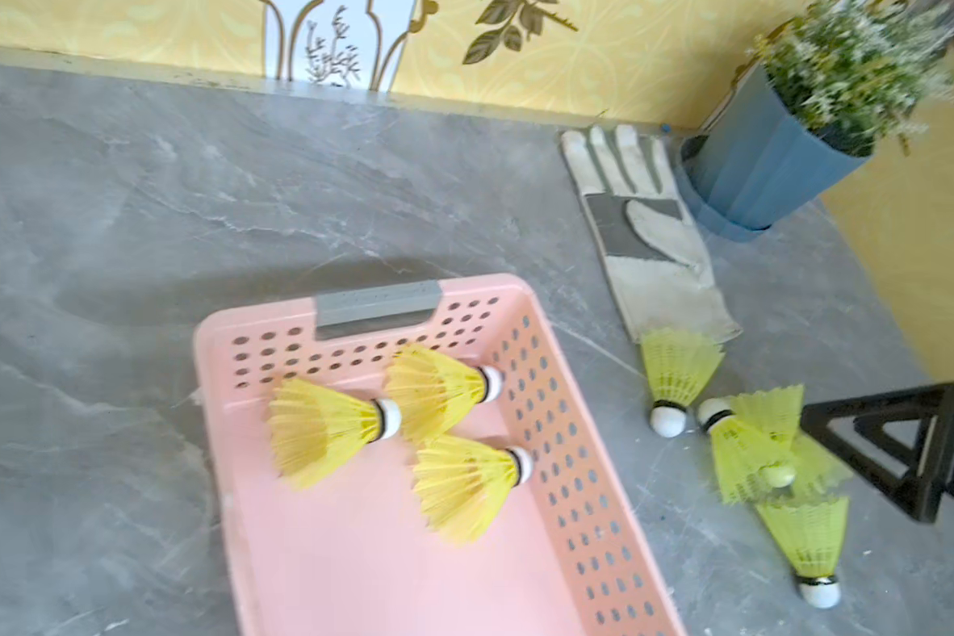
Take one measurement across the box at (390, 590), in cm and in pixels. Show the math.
Actual size: about 21.8 cm
Opposite edges: (236, 617), (648, 547)
Apparent size = sqrt((648 - 236)^2 + (617 - 547)^2) = 418 px
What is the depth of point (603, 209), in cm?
54.1
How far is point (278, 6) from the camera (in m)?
0.45
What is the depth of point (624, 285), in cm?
50.8
